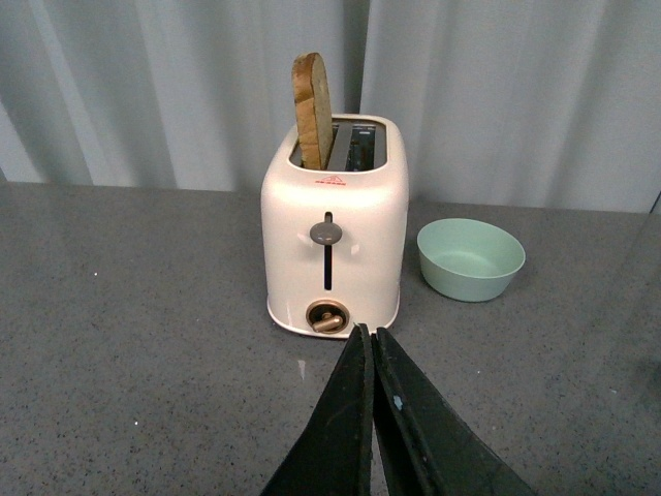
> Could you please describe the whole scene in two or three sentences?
A cream-coloured toaster with a slice of bread sticking up out of it stands on a dark grey speckled surface, with a pale green bowl beside it on the right. Pale curtains hang in the background. The dark tips of a gripper reach in from the bottom of the view.
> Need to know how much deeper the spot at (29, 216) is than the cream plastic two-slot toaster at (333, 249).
About 288 mm.
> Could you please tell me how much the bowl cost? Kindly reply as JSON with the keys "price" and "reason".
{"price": null, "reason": "The photo doesn't show what the bowl cost, so I can't tell."}
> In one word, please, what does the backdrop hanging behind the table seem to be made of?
Fabric
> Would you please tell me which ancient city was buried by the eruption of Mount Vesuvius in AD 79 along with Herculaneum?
Pompeii, in Roman Italy
